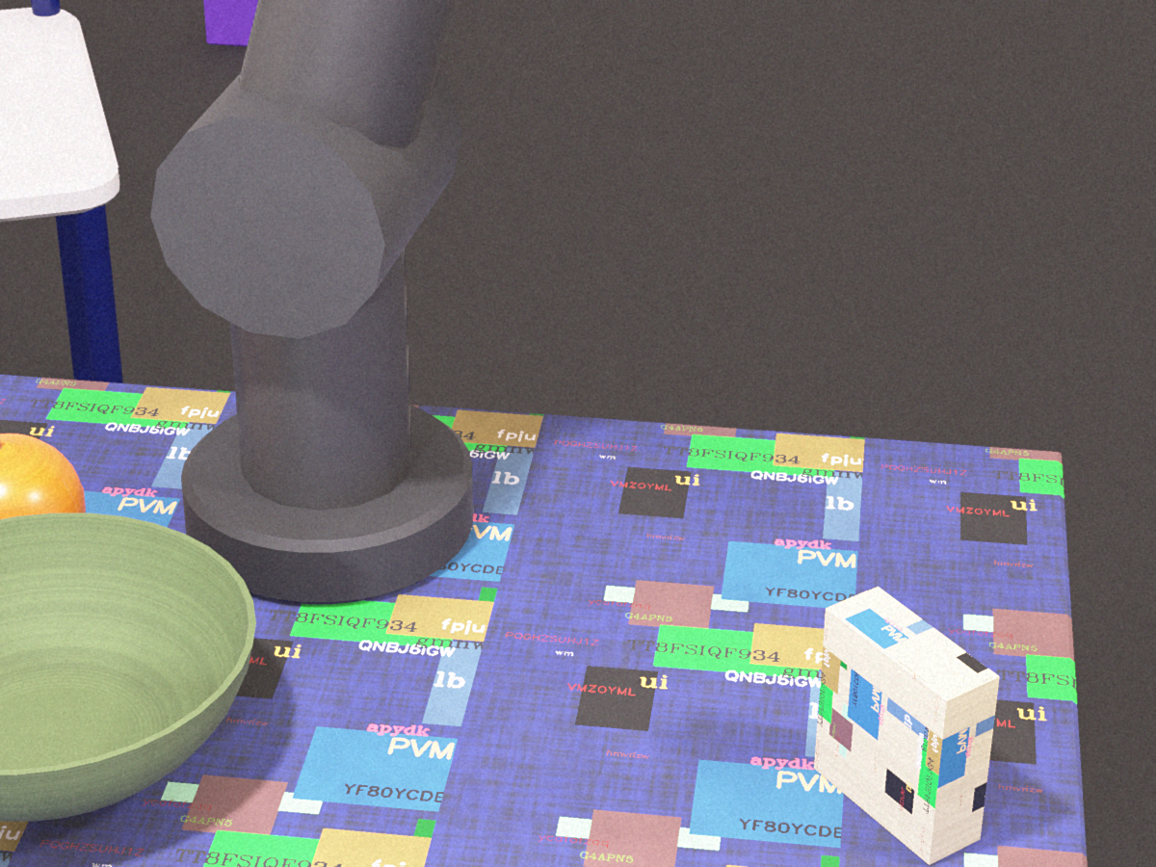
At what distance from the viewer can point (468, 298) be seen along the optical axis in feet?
9.864

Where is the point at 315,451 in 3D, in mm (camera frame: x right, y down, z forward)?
(-117, 8, 1131)

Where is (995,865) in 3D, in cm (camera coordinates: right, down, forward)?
(16.4, 17.0, 100.2)

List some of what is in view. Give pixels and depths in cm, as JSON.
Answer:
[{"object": "box", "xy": [905, 723], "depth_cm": 98.5}]

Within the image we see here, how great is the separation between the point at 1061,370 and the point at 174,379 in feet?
3.269

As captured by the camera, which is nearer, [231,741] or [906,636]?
[906,636]

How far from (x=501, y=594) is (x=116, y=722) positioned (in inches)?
7.37

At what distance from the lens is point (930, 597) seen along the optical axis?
1.154m

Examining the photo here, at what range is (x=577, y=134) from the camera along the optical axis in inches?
133.45

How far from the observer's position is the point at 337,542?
112.8cm

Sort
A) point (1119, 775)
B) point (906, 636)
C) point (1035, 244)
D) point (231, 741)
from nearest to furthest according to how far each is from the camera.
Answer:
point (906, 636) < point (231, 741) < point (1119, 775) < point (1035, 244)

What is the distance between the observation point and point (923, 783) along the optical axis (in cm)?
98.7

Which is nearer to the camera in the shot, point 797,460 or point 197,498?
point 197,498

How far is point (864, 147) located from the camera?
3361 millimetres

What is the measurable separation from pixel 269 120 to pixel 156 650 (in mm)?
235

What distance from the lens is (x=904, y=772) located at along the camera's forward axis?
99.6 cm

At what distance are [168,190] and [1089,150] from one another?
246.5cm

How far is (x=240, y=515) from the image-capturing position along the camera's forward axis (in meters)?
1.144
